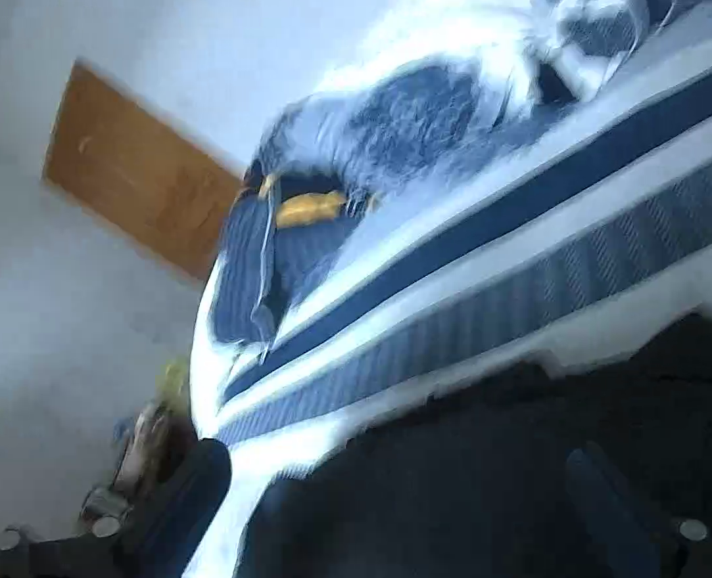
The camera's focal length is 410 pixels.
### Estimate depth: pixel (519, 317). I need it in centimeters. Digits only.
38.1

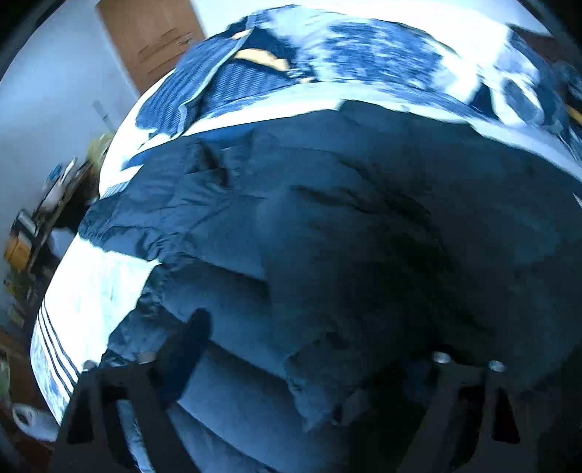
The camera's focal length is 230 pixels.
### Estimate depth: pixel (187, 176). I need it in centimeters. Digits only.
25.1

